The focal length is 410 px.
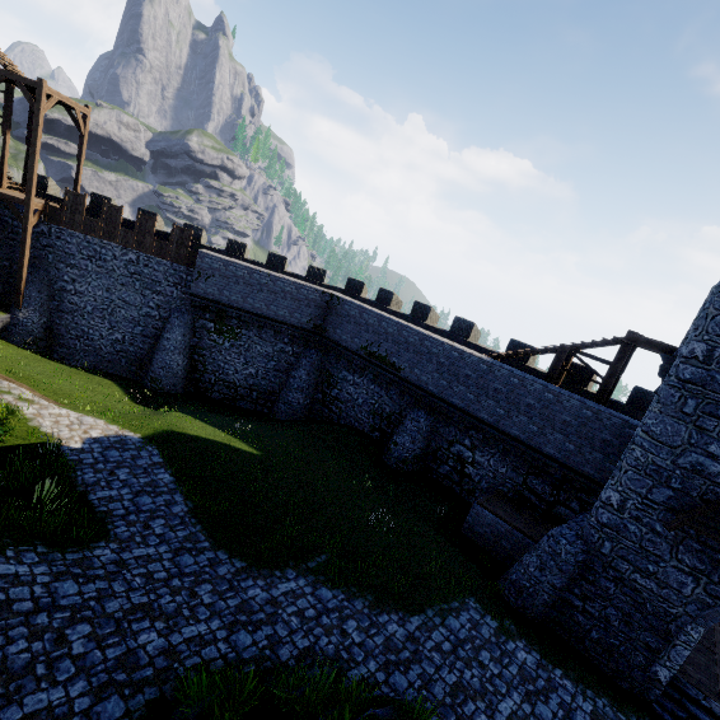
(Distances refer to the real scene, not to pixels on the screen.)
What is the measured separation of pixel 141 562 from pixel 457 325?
19362 millimetres

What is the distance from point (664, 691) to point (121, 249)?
30502 millimetres

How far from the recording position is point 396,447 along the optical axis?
807 inches

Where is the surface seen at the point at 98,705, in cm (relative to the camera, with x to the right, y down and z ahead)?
(-457, 604, 685)

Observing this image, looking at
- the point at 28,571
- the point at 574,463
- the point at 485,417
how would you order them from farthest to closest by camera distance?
the point at 485,417, the point at 574,463, the point at 28,571

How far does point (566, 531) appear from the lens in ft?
44.6

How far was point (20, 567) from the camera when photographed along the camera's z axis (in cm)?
829

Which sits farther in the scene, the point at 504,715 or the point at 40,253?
the point at 40,253

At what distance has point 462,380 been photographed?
63.1ft

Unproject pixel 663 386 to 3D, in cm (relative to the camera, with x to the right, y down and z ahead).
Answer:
(895, 79, 1225)

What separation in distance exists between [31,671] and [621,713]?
1411 cm

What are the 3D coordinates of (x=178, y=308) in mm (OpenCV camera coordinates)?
(-11089, -3125, 24670)

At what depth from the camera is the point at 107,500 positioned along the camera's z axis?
11.9m

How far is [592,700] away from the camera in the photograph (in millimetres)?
10993

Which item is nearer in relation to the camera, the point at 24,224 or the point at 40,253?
the point at 24,224

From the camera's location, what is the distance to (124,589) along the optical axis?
9080 mm

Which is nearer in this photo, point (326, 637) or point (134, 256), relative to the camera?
point (326, 637)

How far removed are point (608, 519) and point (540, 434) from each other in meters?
4.66

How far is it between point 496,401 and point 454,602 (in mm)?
8572

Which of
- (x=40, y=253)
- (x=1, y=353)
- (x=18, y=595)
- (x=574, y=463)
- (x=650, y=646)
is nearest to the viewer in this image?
(x=18, y=595)

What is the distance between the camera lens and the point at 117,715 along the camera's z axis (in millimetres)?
6809

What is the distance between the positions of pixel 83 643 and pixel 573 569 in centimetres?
1338

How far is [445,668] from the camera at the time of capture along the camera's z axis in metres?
10.4
